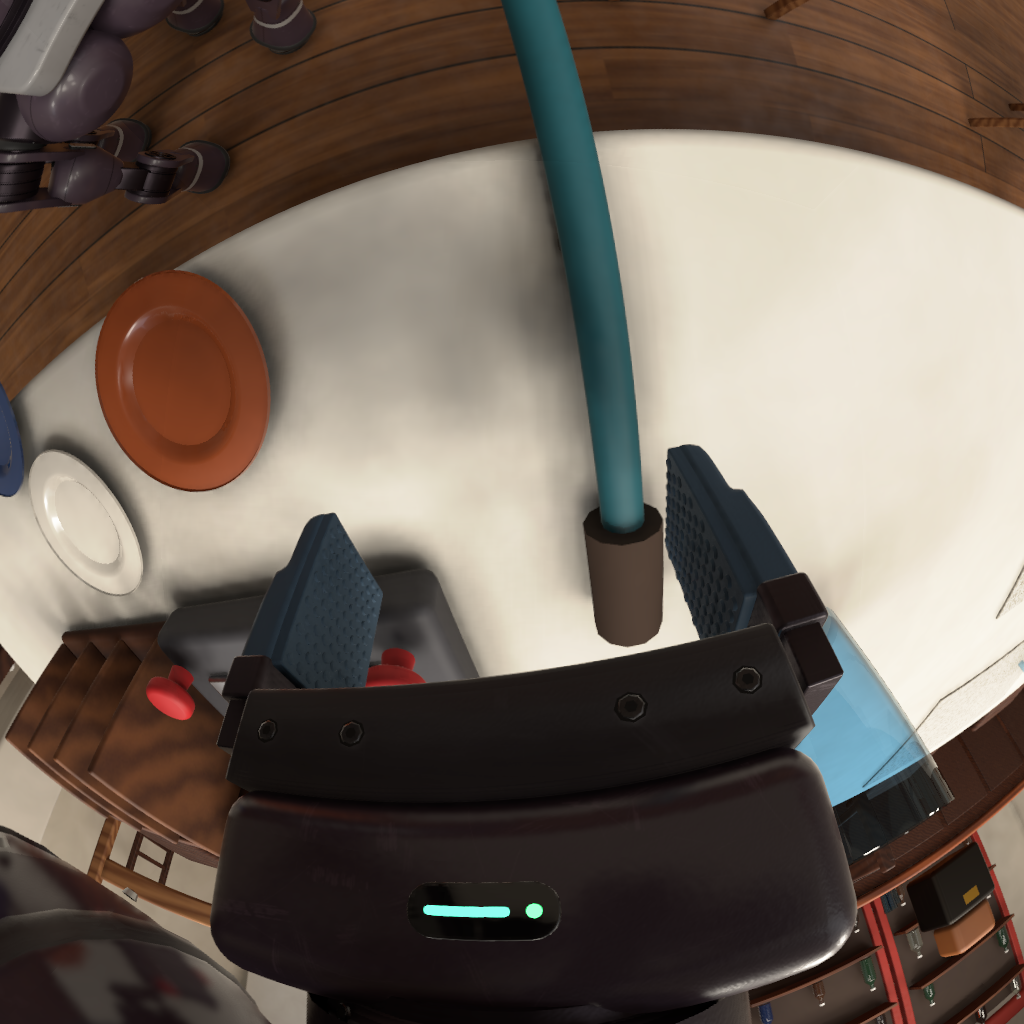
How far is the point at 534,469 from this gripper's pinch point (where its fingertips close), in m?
0.061

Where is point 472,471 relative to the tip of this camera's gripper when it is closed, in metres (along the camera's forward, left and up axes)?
(0.054, 0.015, 0.022)

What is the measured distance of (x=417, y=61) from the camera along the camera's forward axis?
0.530 m

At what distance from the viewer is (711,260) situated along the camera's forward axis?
0.460 ft

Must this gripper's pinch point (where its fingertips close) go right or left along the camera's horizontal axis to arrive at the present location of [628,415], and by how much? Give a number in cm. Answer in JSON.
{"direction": "right", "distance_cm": 4.2}

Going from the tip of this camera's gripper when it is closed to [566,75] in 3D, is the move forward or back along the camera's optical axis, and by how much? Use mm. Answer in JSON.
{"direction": "back", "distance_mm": 41}

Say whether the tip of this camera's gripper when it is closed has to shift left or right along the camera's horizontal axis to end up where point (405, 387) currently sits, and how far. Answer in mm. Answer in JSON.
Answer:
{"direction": "left", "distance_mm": 40}

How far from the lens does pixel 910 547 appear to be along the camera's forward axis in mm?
228

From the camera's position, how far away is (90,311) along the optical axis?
700 mm

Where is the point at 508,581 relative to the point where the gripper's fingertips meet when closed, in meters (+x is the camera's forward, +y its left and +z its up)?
(0.087, 0.000, -0.029)

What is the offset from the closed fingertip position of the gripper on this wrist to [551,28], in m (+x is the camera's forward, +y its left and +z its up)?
(-0.051, -0.014, 0.156)

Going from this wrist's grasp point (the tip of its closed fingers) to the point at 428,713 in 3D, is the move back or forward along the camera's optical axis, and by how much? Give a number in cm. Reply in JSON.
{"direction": "back", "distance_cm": 6.8}

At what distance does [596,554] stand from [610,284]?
0.340 ft

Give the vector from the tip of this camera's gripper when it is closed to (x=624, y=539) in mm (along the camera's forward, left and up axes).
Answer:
(40, -45, -6)

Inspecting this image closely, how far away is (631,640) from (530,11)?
0.827 feet

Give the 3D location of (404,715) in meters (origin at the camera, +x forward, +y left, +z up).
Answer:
(0.063, 0.017, -0.032)

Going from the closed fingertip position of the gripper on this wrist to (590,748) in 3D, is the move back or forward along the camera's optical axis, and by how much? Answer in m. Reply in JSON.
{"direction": "back", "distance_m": 0.077}

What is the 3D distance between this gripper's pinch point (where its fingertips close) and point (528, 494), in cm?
6.3

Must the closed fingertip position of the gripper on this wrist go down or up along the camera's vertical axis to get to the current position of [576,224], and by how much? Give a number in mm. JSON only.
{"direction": "up", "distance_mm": 94}
